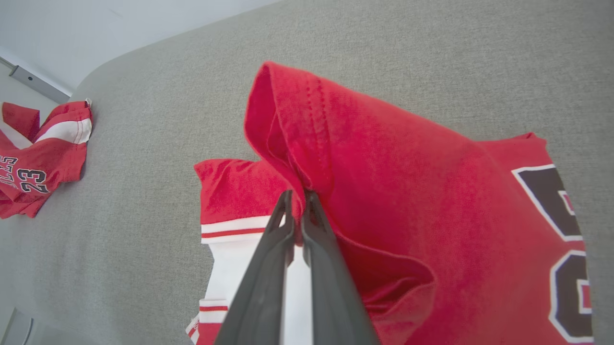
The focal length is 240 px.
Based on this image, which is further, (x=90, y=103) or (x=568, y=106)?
(x=90, y=103)

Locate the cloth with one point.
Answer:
(407, 182)

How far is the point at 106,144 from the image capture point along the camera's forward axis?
313 mm

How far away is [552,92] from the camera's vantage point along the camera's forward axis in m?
0.163

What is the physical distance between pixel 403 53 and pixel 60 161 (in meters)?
0.440

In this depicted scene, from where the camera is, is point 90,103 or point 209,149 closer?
point 209,149

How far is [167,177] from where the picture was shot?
250mm

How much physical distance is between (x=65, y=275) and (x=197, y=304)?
0.692 ft

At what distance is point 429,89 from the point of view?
0.192 metres

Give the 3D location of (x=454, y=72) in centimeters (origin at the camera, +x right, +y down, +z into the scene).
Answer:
(12.4, -8.2, 19.2)

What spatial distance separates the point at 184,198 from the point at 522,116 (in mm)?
292

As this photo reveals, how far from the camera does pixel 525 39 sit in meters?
0.186

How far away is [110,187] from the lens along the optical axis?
0.277 metres

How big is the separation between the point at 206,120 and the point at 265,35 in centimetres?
13.5

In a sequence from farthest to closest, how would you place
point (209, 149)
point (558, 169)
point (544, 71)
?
point (209, 149) → point (544, 71) → point (558, 169)

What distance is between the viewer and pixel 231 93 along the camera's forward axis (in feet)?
0.876

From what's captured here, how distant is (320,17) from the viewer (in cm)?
28.1

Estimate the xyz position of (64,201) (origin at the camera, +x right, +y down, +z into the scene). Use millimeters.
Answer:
(-328, 42, 306)
